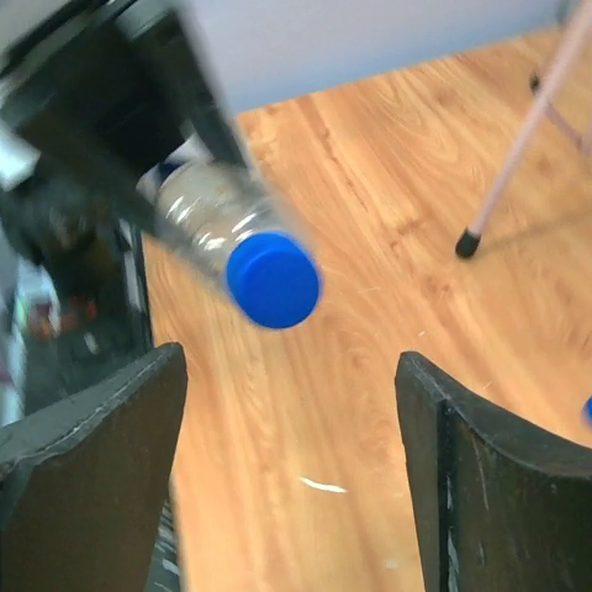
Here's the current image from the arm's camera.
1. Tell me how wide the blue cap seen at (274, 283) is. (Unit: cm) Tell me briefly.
Probably around 3.3 centimetres.
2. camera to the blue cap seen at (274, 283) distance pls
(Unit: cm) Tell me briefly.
Roughly 17.5 centimetres from the viewpoint.
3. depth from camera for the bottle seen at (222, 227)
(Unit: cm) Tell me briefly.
20.0 centimetres from the camera.
